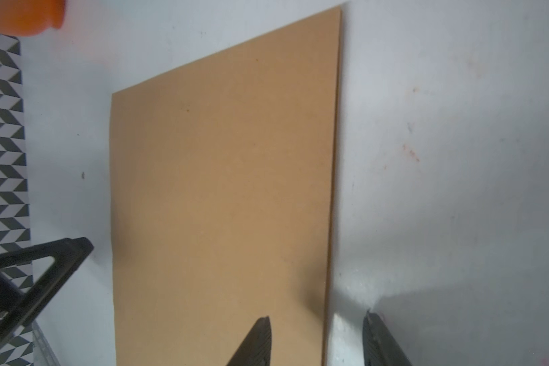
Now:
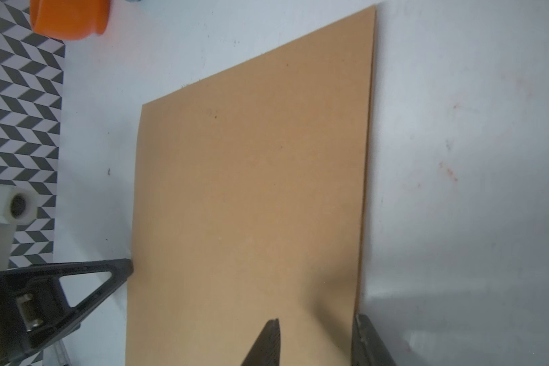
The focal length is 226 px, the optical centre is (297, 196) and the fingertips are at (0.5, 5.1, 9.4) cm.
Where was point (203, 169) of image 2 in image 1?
[180, 167]
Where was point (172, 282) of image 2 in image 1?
[158, 280]
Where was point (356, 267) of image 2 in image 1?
[326, 261]
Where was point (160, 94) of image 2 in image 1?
[129, 83]
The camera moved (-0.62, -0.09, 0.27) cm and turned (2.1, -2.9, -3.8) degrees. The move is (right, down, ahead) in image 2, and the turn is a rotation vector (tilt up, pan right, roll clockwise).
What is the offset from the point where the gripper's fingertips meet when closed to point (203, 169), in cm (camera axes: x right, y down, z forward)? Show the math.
Match in image 1: (180, 167)
Lens distortion: small
With the camera's turn undone = (180, 167) rotated by (-2.1, 2.9, 3.8) degrees = (196, 169)
Shift in x = 196 − 203 = -7 px, too small to triangulate
Depth by eye ≈ 16.1 cm
Right of the camera ≈ -6.8 cm
Down from the camera ≈ -1.8 cm
Offset = (right, down, depth) − fingertips = (-6.8, -1.8, 16.1) − (0.5, 5.1, 9.4) = (-7.3, -6.9, 6.7) cm
Would the fingertips close on that exact spot? no
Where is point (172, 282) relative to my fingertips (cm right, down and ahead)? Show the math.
Match in image 1: (158, 280)
Lens distortion: small
With the camera's turn undone = (158, 280) rotated by (-2.1, 2.9, 3.8) degrees = (166, 278)
Shift in x = 166 − 172 = -6 px, too small to triangulate
Depth by eye ≈ 18.1 cm
Right of the camera ≈ -10.2 cm
Down from the camera ≈ 6.5 cm
Offset = (right, down, depth) − fingertips = (-10.2, 6.5, 18.1) − (0.5, 5.1, 9.4) = (-10.7, 1.4, 8.7) cm
Would the fingertips close on that exact spot? no
